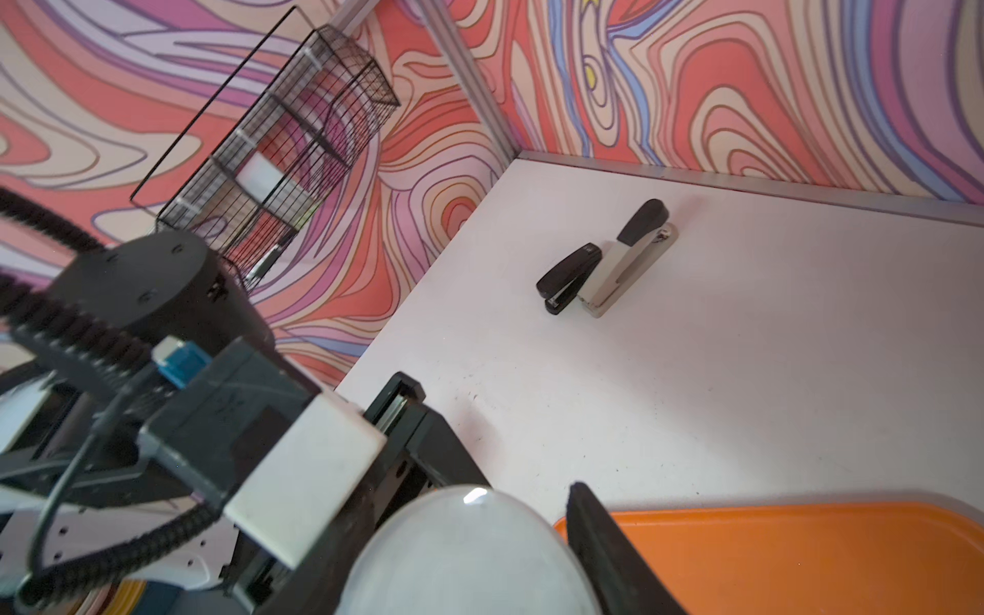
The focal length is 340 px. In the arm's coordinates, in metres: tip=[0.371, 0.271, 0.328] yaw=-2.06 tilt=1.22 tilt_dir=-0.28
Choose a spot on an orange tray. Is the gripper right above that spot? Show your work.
Orange tray: at (838, 558)
Going straight down, the gripper lands at: (657, 582)
Error right in the image ≈ 0.128 m
Error up in the image ≈ 0.010 m
Image right, in the arm's axes = (cos(yaw), sin(yaw)) = (cos(-2.06), sin(-2.06)) = (-0.470, -0.883)
Image up, in the arm's axes = (-sin(yaw), cos(yaw)) = (0.883, -0.470)
Move = error right × image right + error up × image up = 0.128 × (-0.470, -0.883) + 0.010 × (0.883, -0.470) = (-0.051, -0.118) m
Goal = tip + move = (0.371, 0.271) + (-0.051, -0.118) = (0.320, 0.153) m
Length of the move = √((-0.051)² + (-0.118)²) = 0.129 m
Lined up (within 0.02 m)? 0.129 ≥ 0.02, so no
